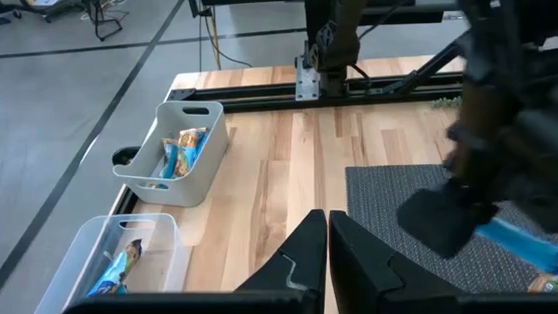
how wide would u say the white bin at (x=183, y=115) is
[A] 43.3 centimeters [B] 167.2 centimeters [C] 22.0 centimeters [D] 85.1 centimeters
[C] 22.0 centimeters

